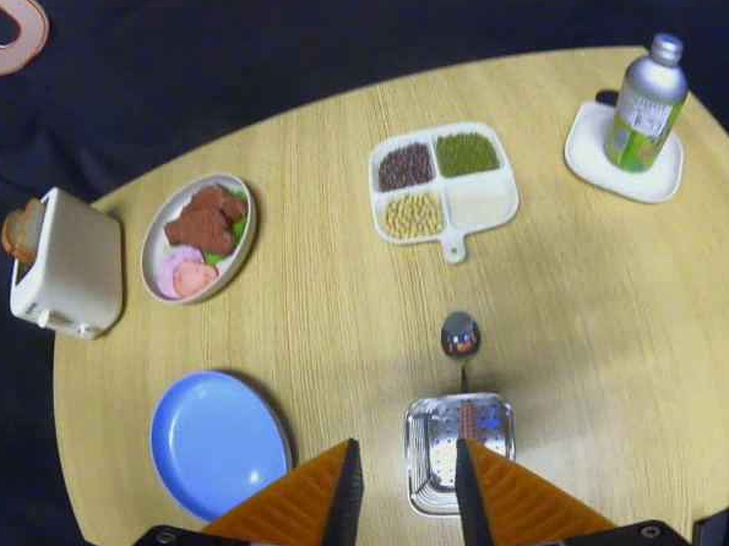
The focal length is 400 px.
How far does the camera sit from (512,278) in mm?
369

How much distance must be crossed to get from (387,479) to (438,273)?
23.8 cm

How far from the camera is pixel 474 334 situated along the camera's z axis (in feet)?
1.13

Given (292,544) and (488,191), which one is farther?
(488,191)

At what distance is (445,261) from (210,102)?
56.7 centimetres

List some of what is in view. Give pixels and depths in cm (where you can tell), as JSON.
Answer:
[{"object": "silver wire cutlery holder", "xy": [445, 449]}, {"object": "round blue plate", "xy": [217, 442], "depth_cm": 39.8}, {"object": "metal spoon", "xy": [461, 336], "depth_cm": 34.3}]

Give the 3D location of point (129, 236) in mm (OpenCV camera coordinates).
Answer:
(-413, -75, 614)

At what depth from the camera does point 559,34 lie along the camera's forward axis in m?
0.50

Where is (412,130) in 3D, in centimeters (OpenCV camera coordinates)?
(5.9, -21.6, 49.5)

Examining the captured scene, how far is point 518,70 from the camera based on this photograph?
484 mm

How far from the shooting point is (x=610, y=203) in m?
0.36

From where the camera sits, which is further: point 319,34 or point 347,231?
point 319,34

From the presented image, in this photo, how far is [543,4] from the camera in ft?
1.43

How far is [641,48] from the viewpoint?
432mm

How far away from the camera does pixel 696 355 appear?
269 mm

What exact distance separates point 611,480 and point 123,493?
0.62 metres

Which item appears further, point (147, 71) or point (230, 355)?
point (147, 71)
